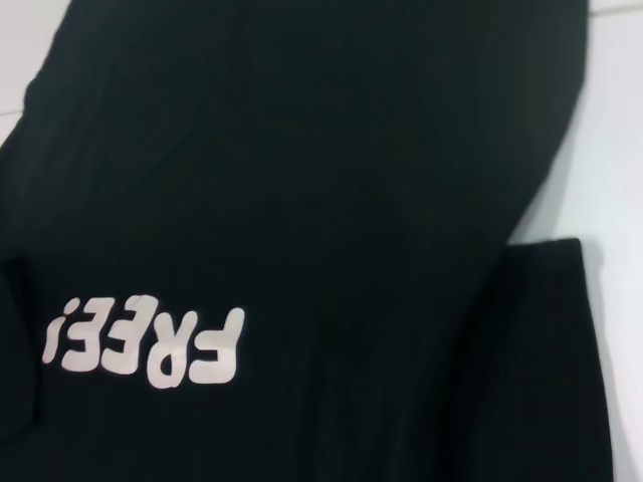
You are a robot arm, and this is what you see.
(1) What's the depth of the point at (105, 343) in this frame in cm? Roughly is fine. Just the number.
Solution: 42
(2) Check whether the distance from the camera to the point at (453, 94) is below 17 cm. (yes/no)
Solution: No.
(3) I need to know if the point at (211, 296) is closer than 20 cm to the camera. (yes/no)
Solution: No.
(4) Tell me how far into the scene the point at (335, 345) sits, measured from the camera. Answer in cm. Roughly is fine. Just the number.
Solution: 33
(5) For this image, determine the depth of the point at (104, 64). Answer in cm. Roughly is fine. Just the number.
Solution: 58
